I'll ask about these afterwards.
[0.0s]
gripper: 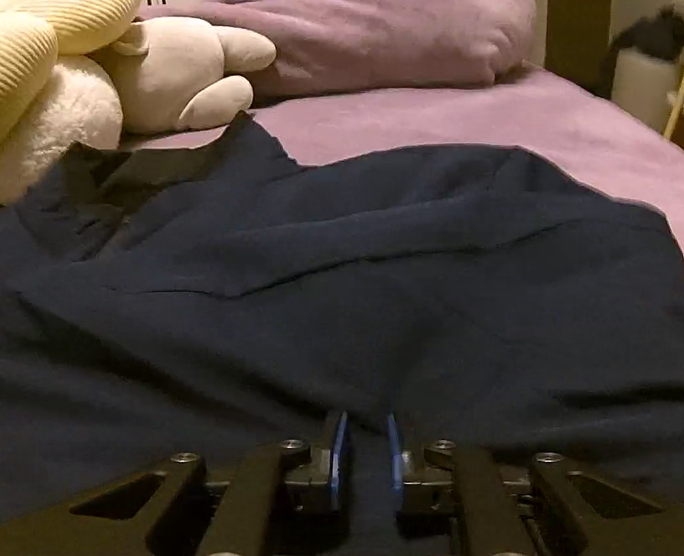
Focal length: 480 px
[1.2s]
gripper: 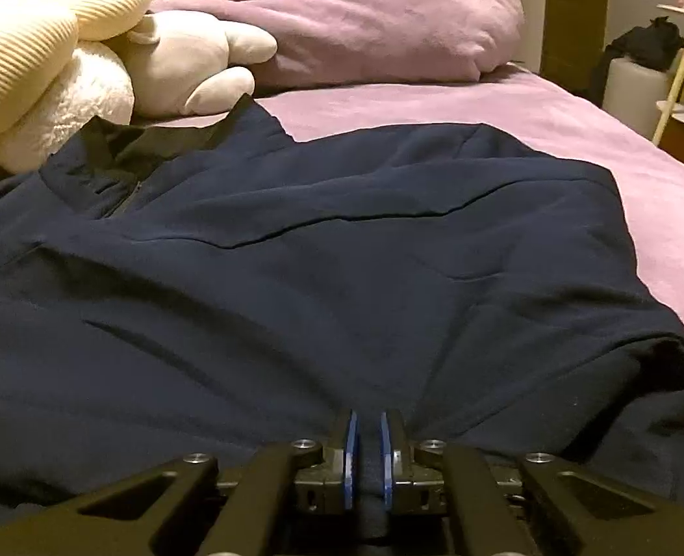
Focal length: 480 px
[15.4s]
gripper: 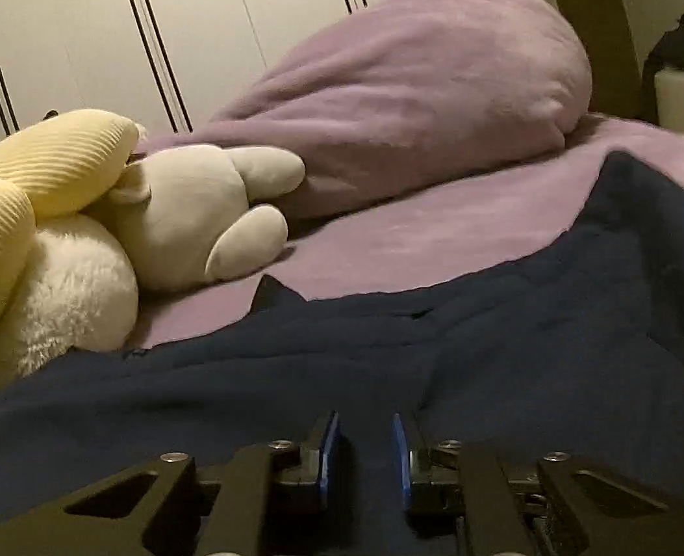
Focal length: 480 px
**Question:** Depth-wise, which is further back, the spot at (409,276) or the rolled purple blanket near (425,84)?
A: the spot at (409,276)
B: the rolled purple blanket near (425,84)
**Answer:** B

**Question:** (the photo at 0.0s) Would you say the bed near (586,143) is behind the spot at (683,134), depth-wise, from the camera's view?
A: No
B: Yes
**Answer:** A

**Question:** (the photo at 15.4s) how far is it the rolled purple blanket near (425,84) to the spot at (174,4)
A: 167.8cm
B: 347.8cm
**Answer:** A

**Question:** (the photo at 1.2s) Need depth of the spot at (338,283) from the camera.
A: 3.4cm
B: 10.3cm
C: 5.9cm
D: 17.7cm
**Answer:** D

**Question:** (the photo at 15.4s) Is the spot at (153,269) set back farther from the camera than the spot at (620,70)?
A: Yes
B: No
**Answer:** B

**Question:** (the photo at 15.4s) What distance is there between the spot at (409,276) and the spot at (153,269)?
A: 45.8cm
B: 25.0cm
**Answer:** B

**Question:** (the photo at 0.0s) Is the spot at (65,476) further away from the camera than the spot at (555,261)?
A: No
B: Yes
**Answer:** A

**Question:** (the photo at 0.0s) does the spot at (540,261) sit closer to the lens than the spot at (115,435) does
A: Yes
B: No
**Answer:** B

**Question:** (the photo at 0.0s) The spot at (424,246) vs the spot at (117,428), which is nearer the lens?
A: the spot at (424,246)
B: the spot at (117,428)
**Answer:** B

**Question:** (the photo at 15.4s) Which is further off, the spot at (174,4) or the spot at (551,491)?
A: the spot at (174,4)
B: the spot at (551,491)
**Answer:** A

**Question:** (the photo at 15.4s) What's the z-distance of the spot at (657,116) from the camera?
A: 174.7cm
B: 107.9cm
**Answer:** A

